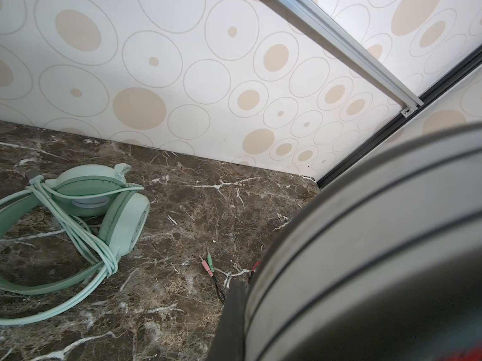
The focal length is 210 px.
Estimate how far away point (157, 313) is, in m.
0.357
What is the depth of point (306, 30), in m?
0.434
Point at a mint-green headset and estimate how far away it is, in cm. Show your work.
Location: (91, 190)
Endpoints: (8, 196), (88, 294)
Size in pixels = sqrt((88 - 8)**2 + (294 - 196)**2) = 127 px
True size ~ 17.7 cm
Depth = focal length * true size / size in pixels = 210 * 17.7 / 127 = 29.3 cm
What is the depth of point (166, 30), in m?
0.370
